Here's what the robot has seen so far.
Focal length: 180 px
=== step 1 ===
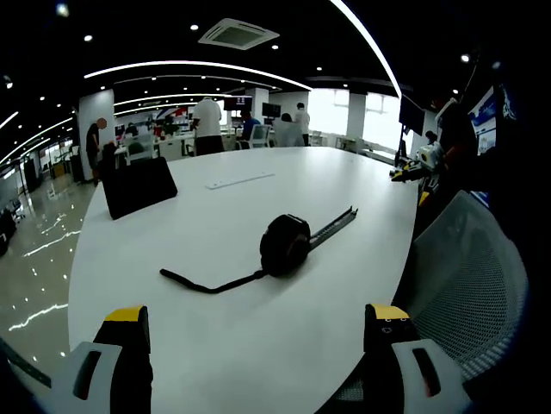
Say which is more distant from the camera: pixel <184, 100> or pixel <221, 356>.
pixel <184, 100>
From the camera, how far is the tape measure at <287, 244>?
9.9 inches
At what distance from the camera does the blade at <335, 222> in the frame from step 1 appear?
16.3 inches
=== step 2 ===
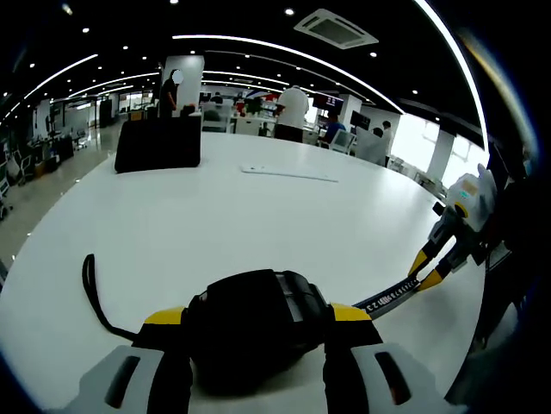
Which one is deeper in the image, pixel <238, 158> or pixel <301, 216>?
pixel <238, 158>
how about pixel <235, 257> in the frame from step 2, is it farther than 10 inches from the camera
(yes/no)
no
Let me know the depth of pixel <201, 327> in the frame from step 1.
7.6 inches
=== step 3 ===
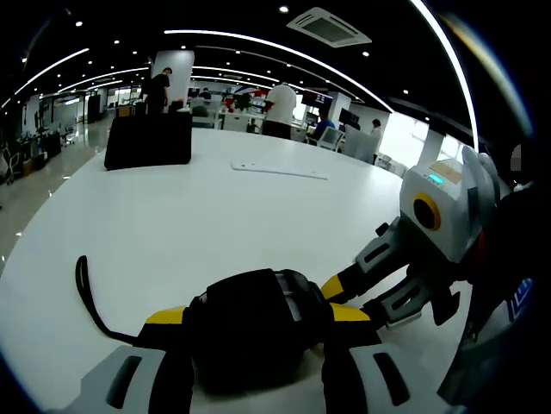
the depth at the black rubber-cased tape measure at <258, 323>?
2.8 inches
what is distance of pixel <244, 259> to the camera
8.0 inches
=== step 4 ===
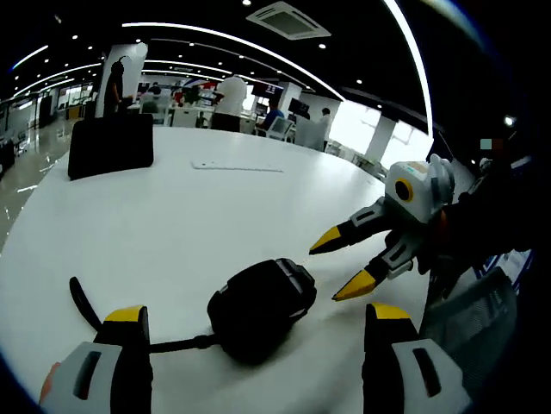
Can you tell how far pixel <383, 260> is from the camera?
6.6 inches
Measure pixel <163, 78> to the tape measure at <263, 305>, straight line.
276.7 inches
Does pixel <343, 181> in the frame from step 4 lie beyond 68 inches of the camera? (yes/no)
no
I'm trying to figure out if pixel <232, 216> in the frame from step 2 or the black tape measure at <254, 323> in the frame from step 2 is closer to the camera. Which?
the black tape measure at <254, 323> in the frame from step 2
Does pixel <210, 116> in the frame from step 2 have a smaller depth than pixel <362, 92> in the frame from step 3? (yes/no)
yes
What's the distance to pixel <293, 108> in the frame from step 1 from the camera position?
241.5 inches
